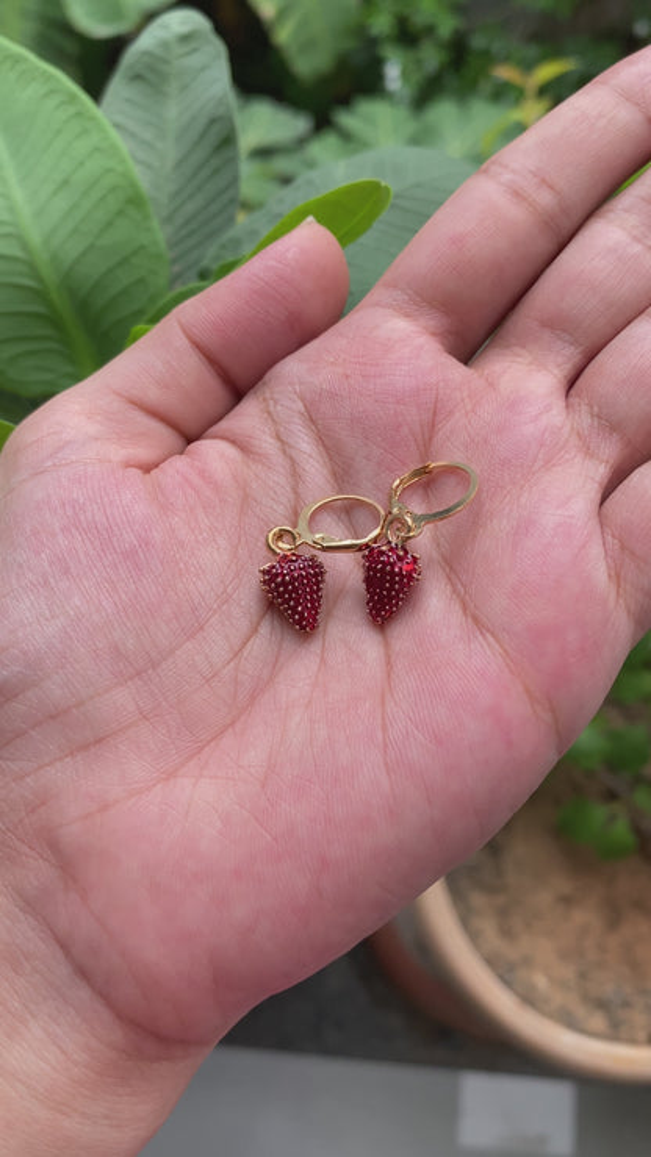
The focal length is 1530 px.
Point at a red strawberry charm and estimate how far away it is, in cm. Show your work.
Position in the image: (296, 588)
Edges: (282, 555), (312, 629)
Size in pixels = √((312 − 282)² + (629 − 555)²) = 80 px
Physical size ≈ 1.3 cm
Distance from the camera = focal length × physical size / size in pixels = 1530 × 1.3 / 80 = 24.9 cm
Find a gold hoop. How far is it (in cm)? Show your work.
Position in the image: (410, 518)
Edges: (384, 532), (470, 466)
Size in pixels = √((470 − 384)² + (532 − 466)²) = 108 px
Physical size ≈ 1.8 cm
Distance from the camera = focal length × physical size / size in pixels = 1530 × 1.8 / 108 = 25.5 cm
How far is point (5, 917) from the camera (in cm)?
23.2
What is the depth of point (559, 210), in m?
0.264
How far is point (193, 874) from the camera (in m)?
0.228
